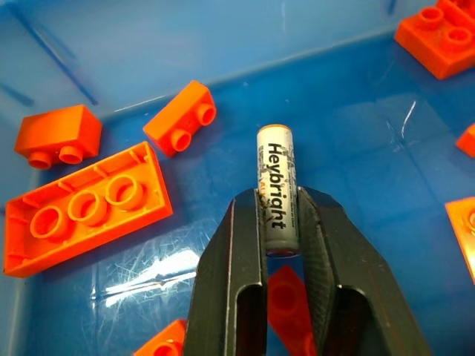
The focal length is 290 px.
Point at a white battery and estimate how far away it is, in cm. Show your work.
Position in the image: (277, 185)
Edges: (258, 189), (296, 188)
Apparent size = √((296 - 258)² + (189 - 188)²) = 38 px
Actual size ≈ 1.3 cm
Depth = focal length × actual size / apparent size = 290 × 1.3 / 38 = 9.9 cm
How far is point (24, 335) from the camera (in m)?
0.111
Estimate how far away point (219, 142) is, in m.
0.136
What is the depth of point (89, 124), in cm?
13.9
